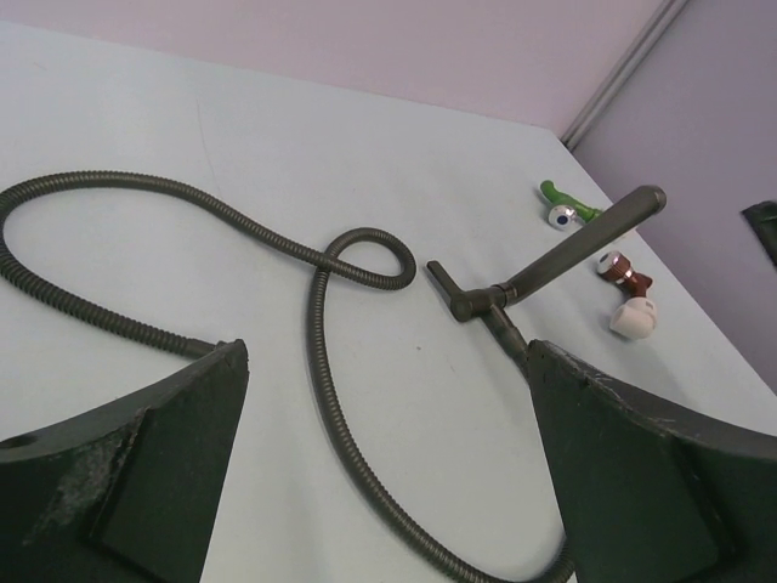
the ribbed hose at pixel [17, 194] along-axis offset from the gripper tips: 21.0 cm
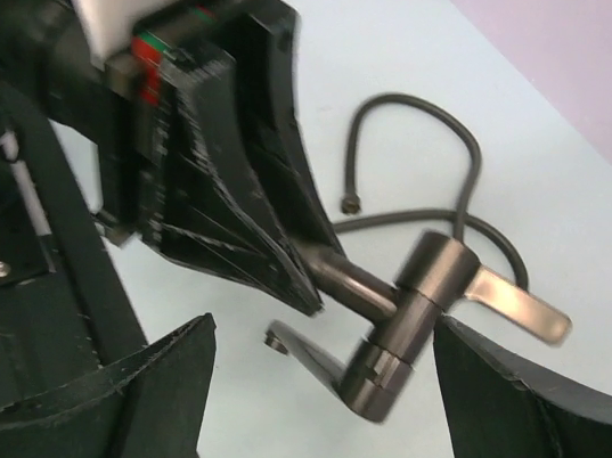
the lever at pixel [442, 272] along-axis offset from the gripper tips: 4.1 cm
